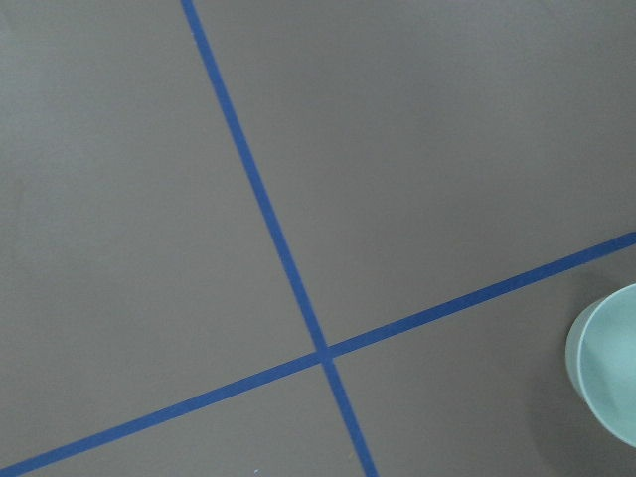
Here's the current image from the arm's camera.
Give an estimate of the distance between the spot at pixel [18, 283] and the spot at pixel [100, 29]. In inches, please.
Approximately 8.8 inches.

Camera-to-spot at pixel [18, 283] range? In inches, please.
It's 14.9 inches away.

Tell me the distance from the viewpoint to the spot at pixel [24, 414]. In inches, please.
I'd say 14.6 inches.

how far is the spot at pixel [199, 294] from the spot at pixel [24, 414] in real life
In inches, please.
My estimate is 6.8 inches.

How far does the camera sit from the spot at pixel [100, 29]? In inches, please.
About 15.3 inches from the camera.

